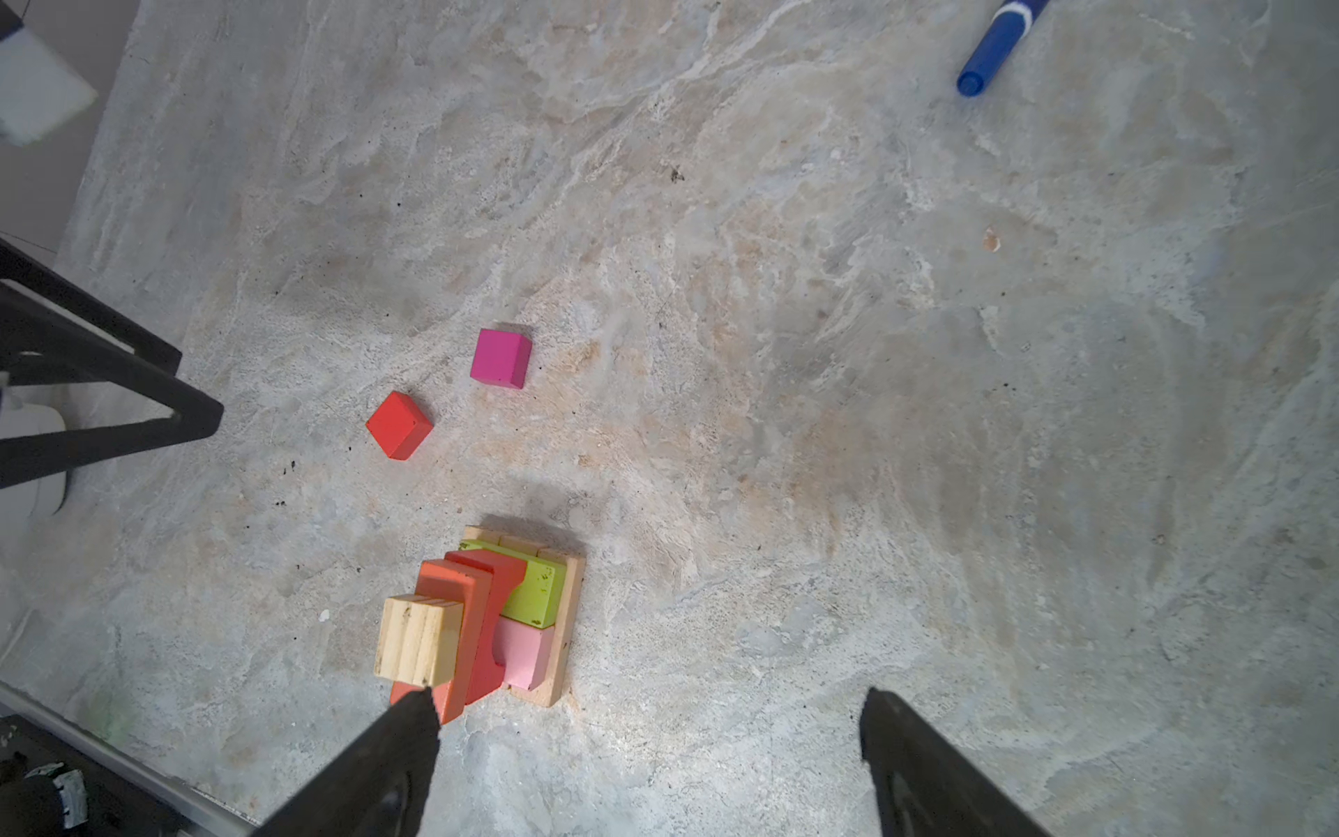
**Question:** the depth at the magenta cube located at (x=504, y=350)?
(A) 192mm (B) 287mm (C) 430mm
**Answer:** B

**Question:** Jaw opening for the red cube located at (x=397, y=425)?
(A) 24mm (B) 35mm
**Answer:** B

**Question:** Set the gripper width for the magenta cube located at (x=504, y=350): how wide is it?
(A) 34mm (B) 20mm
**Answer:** A

